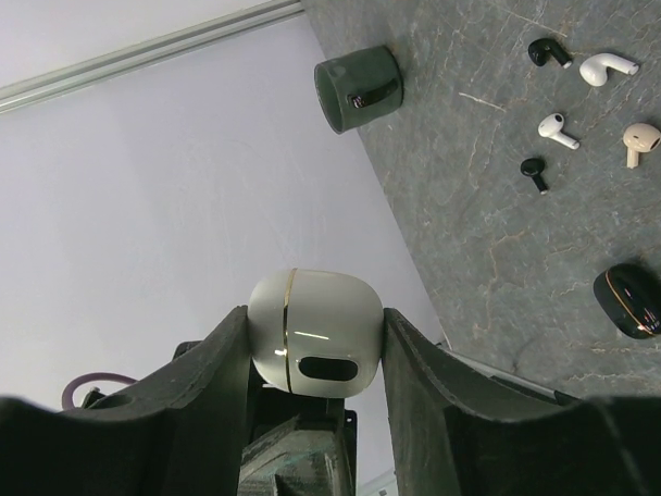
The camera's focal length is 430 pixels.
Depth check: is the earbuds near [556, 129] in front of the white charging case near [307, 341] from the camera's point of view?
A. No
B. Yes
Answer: A.
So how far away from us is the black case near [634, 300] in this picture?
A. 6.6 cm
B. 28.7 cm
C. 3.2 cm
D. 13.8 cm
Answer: B.
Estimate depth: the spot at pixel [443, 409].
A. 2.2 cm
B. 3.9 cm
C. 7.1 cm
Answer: C.
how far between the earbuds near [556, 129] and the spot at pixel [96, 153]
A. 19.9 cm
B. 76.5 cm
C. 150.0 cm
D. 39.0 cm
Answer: B.
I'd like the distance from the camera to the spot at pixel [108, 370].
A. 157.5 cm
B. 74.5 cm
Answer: B.
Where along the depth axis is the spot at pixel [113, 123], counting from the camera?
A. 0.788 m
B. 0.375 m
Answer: A.
